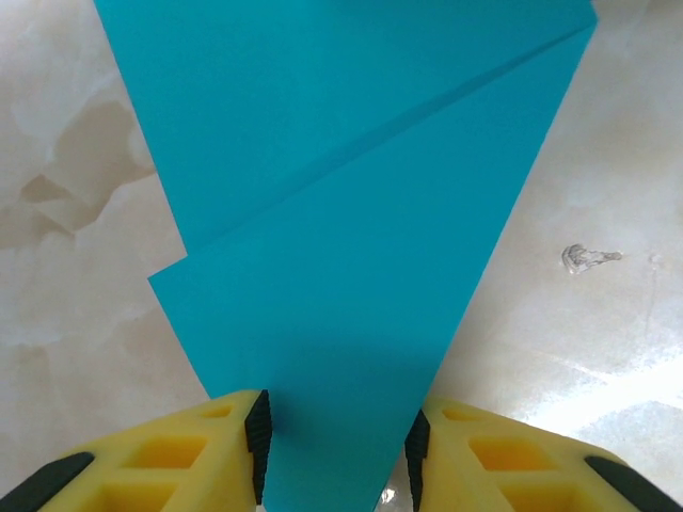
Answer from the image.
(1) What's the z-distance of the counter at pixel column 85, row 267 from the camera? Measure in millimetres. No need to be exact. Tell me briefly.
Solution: It's 115 mm away.
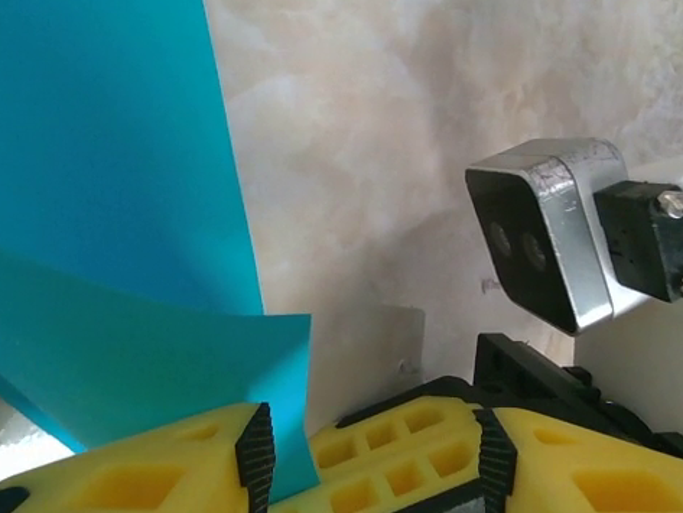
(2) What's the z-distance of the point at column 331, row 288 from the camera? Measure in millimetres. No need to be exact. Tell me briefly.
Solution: It's 150 mm away.
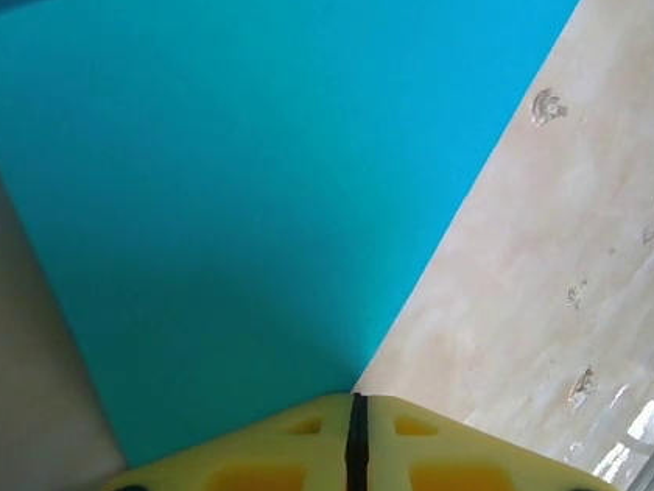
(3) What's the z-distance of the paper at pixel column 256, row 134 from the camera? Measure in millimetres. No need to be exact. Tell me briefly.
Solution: It's 66 mm away.
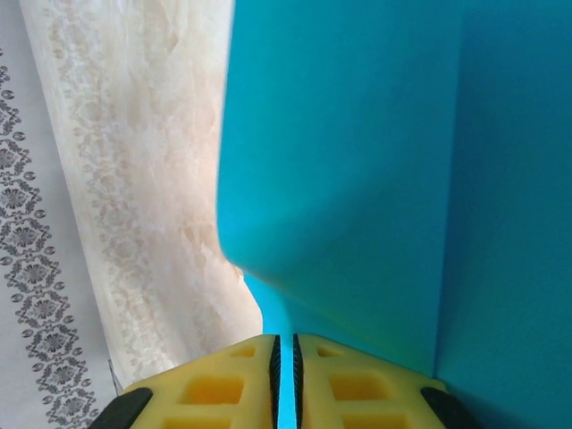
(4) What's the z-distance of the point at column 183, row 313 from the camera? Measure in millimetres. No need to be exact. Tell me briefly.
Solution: It's 189 mm away.
